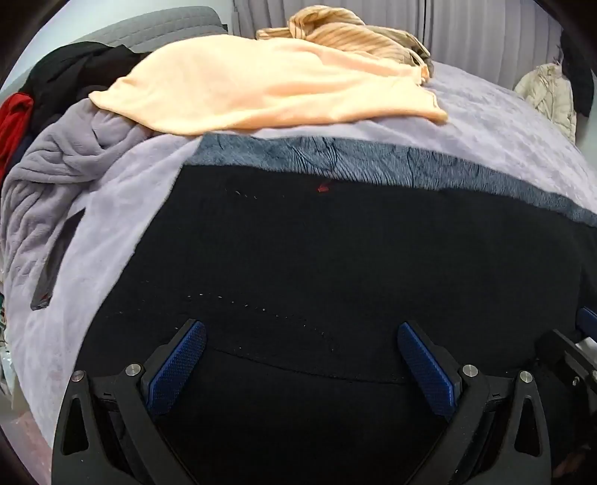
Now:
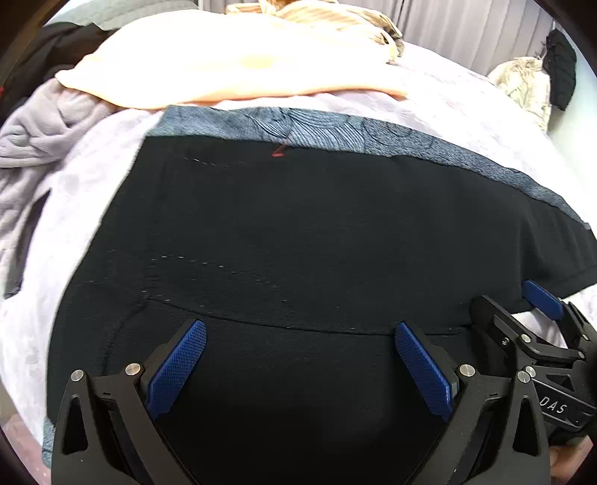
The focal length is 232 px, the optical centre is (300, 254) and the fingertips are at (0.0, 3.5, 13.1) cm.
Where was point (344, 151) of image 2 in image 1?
[391, 185]
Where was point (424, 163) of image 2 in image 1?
[473, 194]
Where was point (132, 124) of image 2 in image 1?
[169, 150]
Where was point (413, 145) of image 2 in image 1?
[460, 175]
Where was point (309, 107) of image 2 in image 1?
[352, 137]
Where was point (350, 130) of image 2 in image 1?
[396, 162]
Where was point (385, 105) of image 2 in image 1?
[427, 131]
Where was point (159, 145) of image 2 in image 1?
[198, 174]
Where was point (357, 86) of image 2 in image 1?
[397, 111]
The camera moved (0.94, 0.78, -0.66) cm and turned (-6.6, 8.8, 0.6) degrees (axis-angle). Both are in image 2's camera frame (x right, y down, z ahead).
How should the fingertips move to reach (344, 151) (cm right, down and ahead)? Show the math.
In image 1: (391, 185)
Lens distortion: too large to triangulate
Estimated depth ≈ 13.8 cm
Right of the camera ≈ 2.9 cm
Down from the camera ≈ -6.7 cm
Offset = (right, down, depth) - fingertips = (2.9, -6.7, 13.8) - (0.0, 3.5, 13.1) = (2.9, -10.2, 0.7) cm
Would the fingertips close on that exact spot? no
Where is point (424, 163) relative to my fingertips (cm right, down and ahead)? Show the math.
In image 1: (473, 194)
Lens distortion: too large to triangulate
Estimated depth ≈ 13.9 cm
Right of the camera ≈ 8.9 cm
Down from the camera ≈ -6.5 cm
Offset = (right, down, depth) - fingertips = (8.9, -6.5, 13.9) - (0.0, 3.5, 13.1) = (8.9, -10.0, 0.8) cm
Would the fingertips close on that exact spot? no
